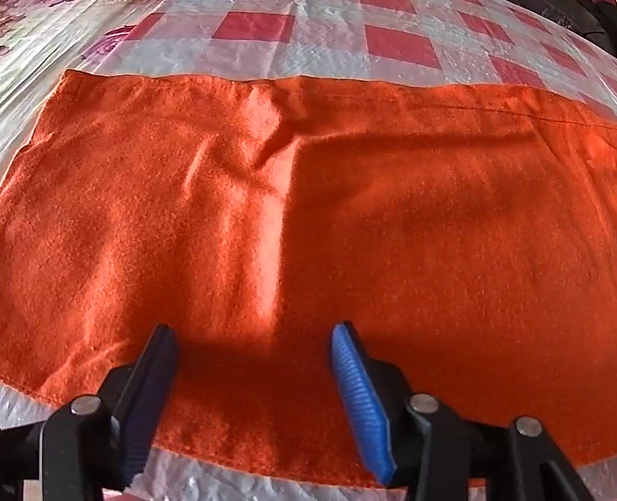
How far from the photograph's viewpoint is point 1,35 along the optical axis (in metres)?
0.501

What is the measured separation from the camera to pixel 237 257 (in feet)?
0.462

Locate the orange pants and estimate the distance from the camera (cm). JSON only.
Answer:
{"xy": [316, 218], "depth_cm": 15.1}

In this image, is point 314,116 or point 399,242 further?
point 314,116

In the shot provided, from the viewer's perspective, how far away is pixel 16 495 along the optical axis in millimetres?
49

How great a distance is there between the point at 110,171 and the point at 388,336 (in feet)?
0.472

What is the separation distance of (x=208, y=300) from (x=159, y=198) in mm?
54

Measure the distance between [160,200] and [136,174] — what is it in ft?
0.073

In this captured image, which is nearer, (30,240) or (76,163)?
(30,240)

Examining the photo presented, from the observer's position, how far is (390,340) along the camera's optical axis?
13.3cm

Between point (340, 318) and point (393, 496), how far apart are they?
69 mm

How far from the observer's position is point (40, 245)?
0.132 m

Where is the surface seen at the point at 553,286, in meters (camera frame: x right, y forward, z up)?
(0.119, 0.152, -0.017)

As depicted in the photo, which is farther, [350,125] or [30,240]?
[350,125]

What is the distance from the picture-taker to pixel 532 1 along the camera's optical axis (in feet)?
2.196

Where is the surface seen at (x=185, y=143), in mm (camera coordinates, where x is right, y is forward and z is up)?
(-59, 169, 52)

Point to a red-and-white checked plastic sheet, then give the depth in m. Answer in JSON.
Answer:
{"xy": [378, 13], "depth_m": 0.294}

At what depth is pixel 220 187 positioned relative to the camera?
0.157 m

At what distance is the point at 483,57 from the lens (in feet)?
0.897
